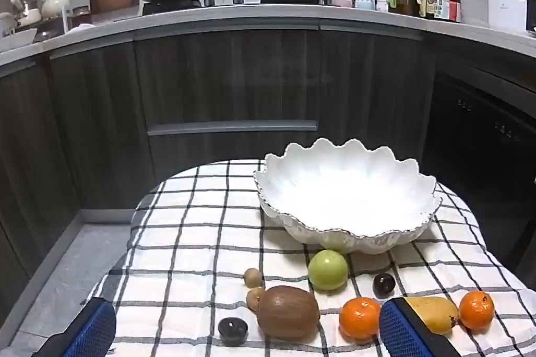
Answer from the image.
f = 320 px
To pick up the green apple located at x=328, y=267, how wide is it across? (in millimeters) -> 47 mm.
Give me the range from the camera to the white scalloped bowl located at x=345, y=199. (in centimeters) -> 53 cm.
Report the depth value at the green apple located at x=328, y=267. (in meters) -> 0.35 m.
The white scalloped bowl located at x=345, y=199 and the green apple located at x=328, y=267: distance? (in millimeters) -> 210 mm.
